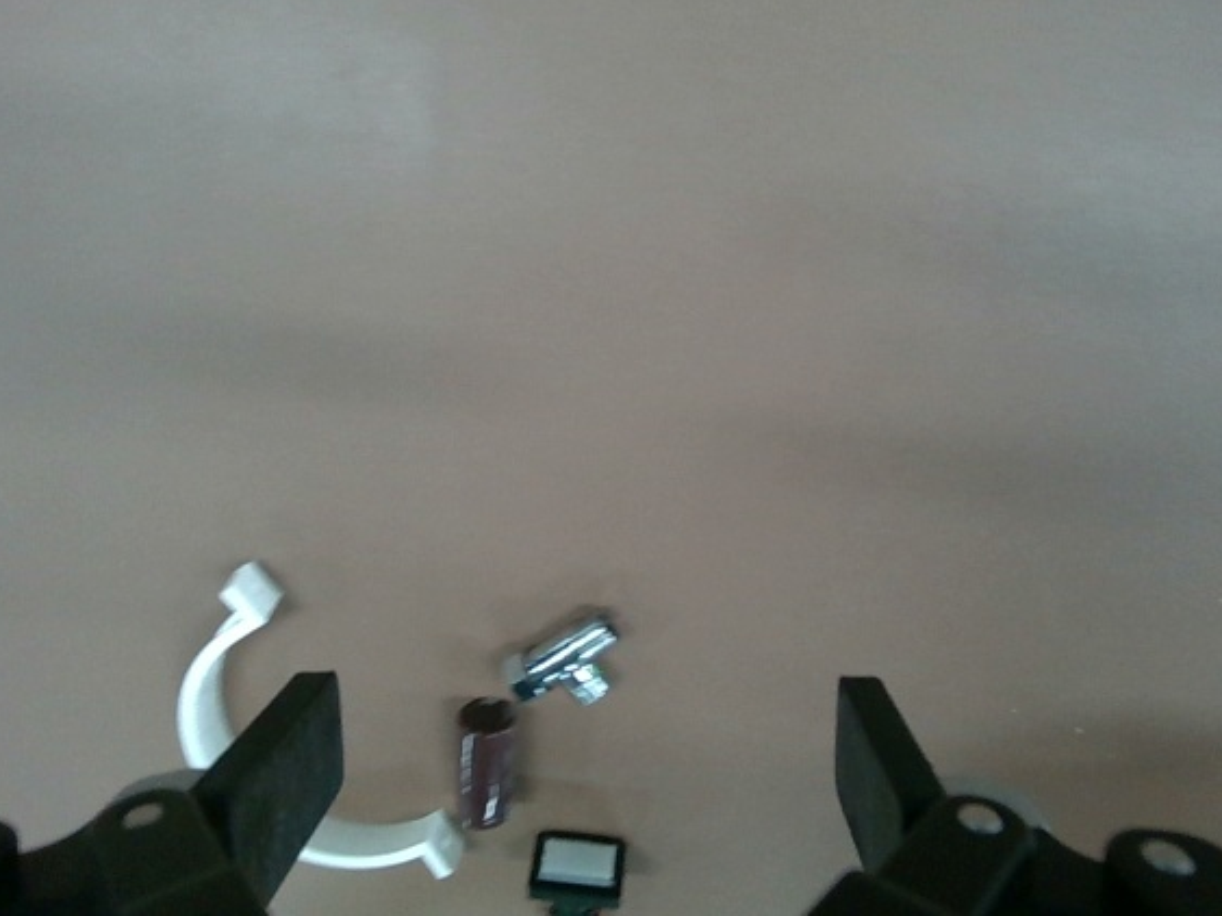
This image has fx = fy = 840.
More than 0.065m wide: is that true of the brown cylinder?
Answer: No
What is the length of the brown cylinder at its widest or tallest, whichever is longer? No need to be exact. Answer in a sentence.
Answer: The span of the brown cylinder along its longest direction is 0.07m.
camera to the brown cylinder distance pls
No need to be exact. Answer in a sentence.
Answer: Along the camera's viewing axis, the brown cylinder is 0.43m out.
